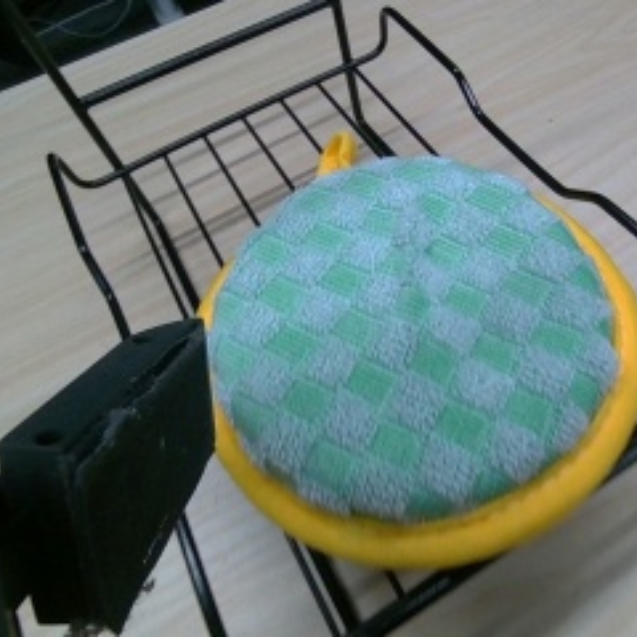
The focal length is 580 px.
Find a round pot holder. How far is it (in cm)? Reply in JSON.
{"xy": [420, 311], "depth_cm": 14.2}
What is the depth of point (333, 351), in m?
0.140
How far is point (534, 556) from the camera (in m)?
0.173
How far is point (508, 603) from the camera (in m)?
0.168
